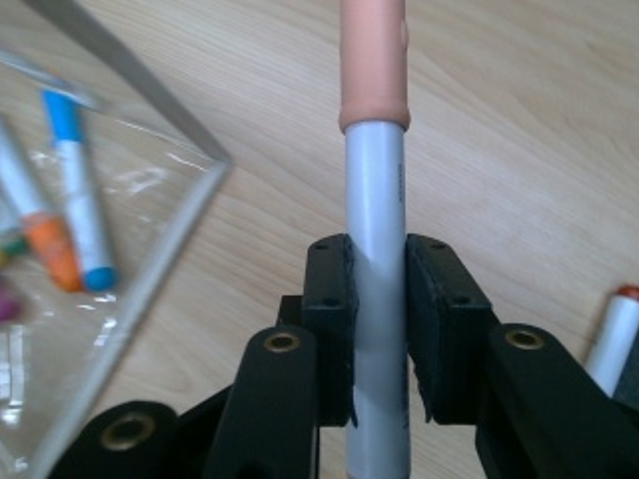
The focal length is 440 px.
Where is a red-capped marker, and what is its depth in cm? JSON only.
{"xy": [626, 308], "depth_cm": 21.0}
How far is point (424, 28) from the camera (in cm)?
27.5
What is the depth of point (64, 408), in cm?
22.0
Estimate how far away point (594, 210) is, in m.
0.240
